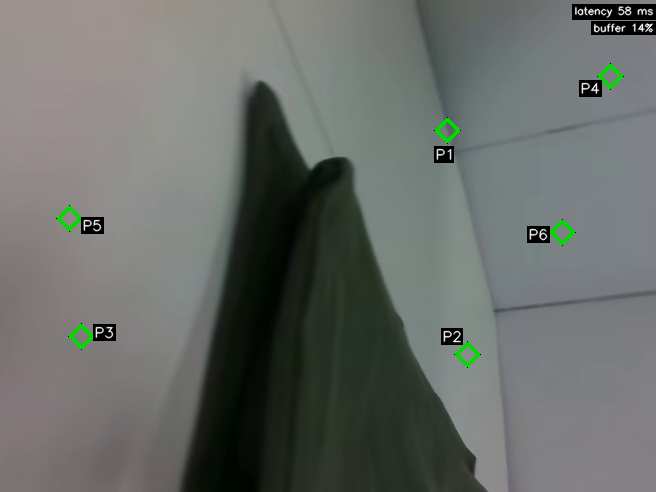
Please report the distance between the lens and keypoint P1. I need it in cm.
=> 99.5cm
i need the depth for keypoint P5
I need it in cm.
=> 16.6cm
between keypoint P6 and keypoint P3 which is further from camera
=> Keypoint P6
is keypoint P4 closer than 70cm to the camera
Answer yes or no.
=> No
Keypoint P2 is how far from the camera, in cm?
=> 83.3cm
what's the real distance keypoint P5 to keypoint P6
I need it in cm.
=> 109.2cm
